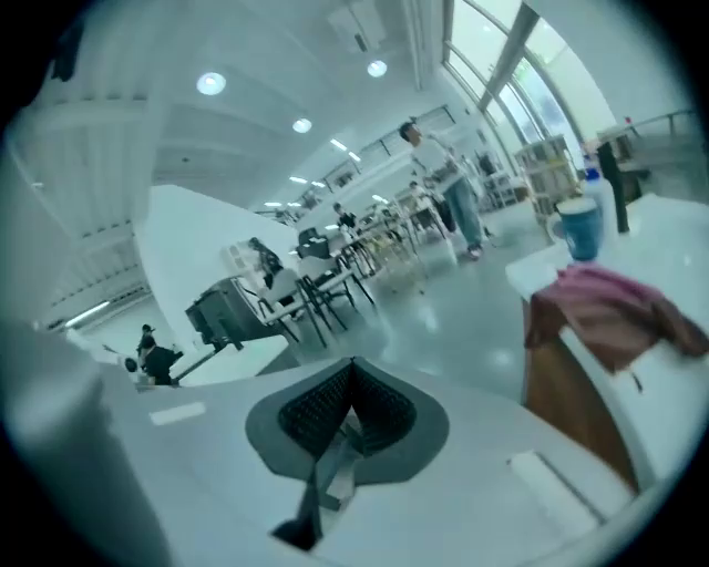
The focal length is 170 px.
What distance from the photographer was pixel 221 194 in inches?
229.15

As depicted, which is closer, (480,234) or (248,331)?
(480,234)

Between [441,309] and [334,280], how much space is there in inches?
39.48

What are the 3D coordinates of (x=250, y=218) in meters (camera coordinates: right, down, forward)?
(-2.711, -1.445, 3.820)

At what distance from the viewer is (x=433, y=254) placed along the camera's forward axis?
256.9 cm

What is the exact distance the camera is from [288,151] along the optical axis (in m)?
5.50

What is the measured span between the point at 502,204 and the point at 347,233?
382.0 centimetres

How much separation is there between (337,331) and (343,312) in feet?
1.47

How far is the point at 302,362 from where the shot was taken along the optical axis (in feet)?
4.28

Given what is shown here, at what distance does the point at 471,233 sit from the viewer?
1.56 meters

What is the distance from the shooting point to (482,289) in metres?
1.06

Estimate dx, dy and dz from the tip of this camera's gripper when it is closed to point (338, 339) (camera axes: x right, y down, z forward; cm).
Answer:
(-14.2, 54.5, 134.6)

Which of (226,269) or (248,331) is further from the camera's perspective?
(226,269)

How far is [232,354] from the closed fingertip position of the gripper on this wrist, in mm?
921

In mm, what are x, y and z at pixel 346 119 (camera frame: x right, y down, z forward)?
(-319, -5765, 4848)

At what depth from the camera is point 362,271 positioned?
3.71 metres

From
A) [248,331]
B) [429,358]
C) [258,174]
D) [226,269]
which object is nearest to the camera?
[429,358]

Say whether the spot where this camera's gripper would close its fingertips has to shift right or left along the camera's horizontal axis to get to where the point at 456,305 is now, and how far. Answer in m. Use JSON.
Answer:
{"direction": "right", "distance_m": 0.739}

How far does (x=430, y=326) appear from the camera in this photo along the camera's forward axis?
102.0cm

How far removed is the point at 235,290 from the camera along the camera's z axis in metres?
1.84

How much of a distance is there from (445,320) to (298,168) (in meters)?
7.39

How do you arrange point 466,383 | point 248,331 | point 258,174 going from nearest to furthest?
1. point 466,383
2. point 248,331
3. point 258,174

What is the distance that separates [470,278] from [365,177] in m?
5.60

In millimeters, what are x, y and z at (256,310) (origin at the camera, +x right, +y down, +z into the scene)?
(-1317, 492, 2014)

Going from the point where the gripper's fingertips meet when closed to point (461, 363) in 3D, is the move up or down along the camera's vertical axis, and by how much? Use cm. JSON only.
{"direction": "down", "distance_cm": 36.2}

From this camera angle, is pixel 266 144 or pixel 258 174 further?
pixel 258 174

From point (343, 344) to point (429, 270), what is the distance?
4.516ft
